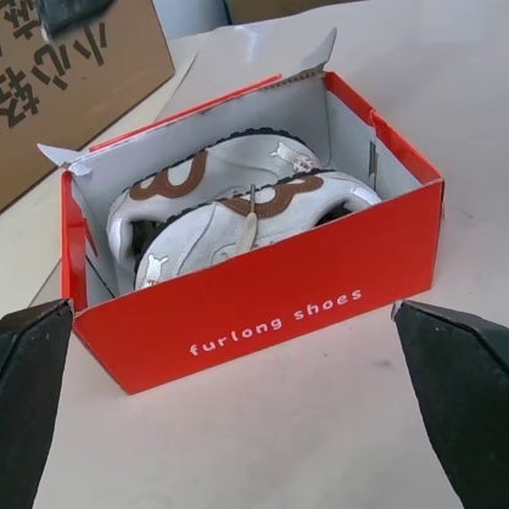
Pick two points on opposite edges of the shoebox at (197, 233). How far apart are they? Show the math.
Physical size ~ 18.9 cm
Edge pixels: (62, 288), (413, 146)
Size in the image = sqrt((413 - 62)**2 + (288 - 146)**2) = 379 px
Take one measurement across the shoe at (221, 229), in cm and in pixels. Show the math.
Physical size ~ 12.8 cm
Edge pixels: (141, 259), (357, 179)
Size in the image = sqrt((357 - 141)**2 + (259 - 179)**2) = 230 px
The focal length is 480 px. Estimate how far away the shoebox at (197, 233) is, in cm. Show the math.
Distance = focal length * physical size / size in the image = 480 * 18.9 / 379 = 23.9 cm
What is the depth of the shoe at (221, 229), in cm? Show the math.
Distance = focal length * physical size / size in the image = 480 * 12.8 / 230 = 26.7 cm
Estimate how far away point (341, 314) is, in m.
0.268
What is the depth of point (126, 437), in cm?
26.9
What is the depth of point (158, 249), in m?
0.277
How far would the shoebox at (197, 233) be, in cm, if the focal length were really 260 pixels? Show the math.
Distance = focal length * physical size / size in the image = 260 * 18.9 / 379 = 13.0 cm
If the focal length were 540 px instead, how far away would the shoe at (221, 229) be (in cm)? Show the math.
Distance = focal length * physical size / size in the image = 540 * 12.8 / 230 = 30.1 cm
